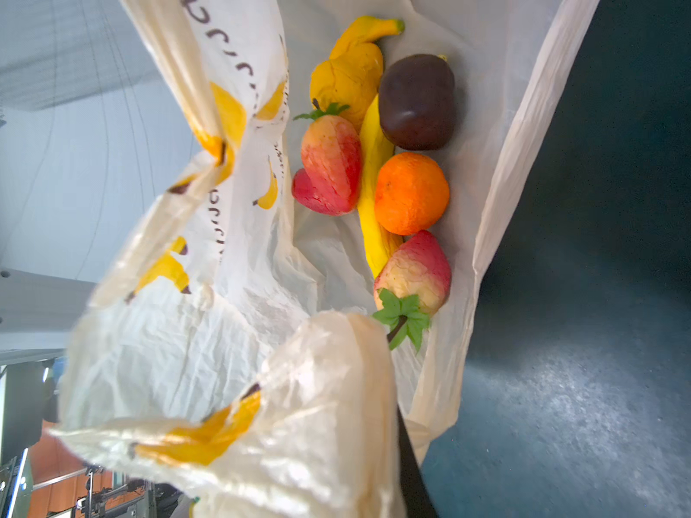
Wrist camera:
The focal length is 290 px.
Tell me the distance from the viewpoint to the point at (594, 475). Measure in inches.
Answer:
5.6 in
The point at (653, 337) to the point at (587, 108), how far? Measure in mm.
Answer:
116 mm
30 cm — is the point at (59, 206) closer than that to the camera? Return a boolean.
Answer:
false
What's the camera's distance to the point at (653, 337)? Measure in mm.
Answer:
123 mm
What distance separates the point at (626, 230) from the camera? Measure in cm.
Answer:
13.1 cm
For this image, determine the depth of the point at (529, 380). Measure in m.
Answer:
0.169 m
